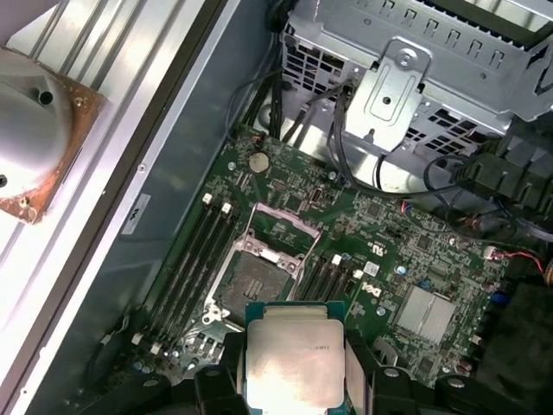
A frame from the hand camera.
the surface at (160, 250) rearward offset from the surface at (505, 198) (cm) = 4
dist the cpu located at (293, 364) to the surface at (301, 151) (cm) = 23
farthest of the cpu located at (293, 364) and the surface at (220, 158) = surface at (220, 158)
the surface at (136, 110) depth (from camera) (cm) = 37
